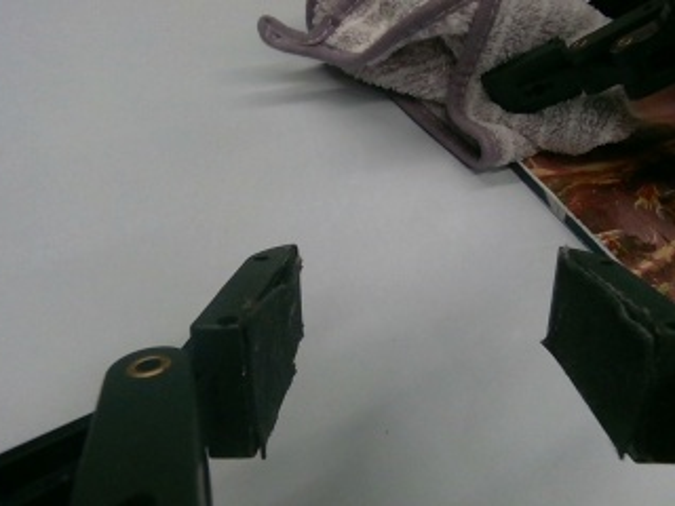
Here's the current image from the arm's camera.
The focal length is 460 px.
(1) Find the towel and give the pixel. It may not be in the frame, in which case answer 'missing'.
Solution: (481,72)
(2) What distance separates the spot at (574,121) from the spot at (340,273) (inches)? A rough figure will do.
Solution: Approx. 5 inches
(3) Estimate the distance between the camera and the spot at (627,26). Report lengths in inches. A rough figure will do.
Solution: Approx. 6 inches
